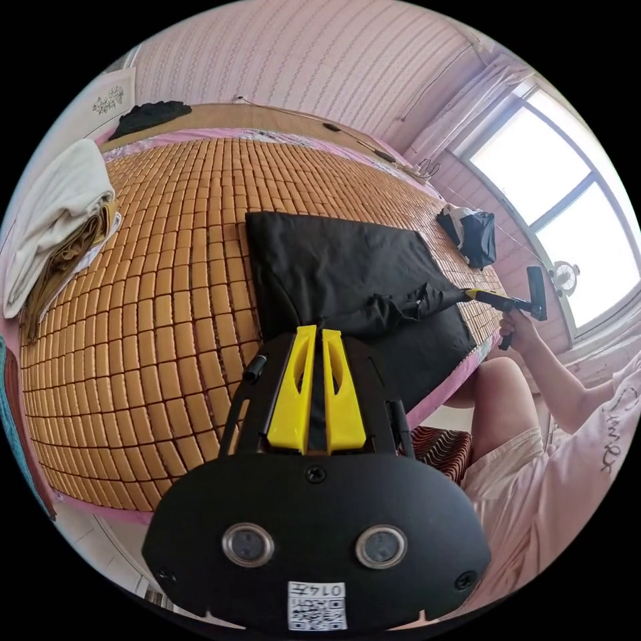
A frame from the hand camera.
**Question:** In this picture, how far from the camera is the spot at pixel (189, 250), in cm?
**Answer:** 21.5 centimeters

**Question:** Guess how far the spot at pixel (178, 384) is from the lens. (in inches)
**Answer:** 6.3 inches

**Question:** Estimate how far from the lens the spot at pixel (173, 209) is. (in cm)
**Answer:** 22.4 centimeters

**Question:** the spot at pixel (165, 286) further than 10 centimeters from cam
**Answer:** Yes

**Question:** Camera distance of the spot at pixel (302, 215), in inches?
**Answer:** 12.4 inches

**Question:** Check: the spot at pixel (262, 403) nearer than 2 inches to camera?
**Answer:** No

